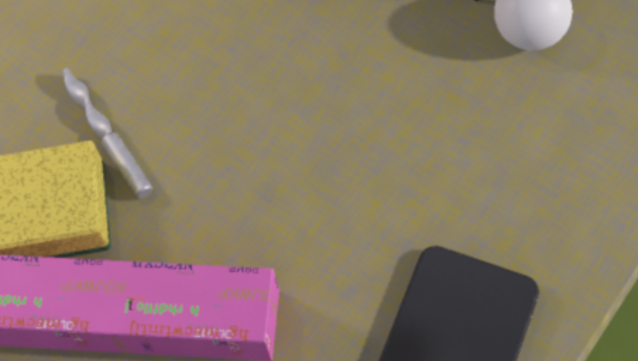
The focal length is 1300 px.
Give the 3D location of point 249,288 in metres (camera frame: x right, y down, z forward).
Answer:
(-0.039, 0.060, 0.725)

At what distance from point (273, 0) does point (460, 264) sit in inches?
8.72

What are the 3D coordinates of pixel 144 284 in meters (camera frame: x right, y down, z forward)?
(-0.097, 0.058, 0.731)

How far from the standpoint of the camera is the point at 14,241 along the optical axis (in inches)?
29.65

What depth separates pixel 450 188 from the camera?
0.780m

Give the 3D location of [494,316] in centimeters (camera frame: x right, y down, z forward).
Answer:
(9.9, 7.7, 73.6)

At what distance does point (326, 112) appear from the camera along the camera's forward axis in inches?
31.83

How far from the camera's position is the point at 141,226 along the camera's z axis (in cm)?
78.5

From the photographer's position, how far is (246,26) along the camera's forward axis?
0.839 metres

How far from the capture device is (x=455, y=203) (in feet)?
2.546

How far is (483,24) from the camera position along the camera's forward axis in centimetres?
82.7

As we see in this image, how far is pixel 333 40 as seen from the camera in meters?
0.830

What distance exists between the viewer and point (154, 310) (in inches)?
28.49
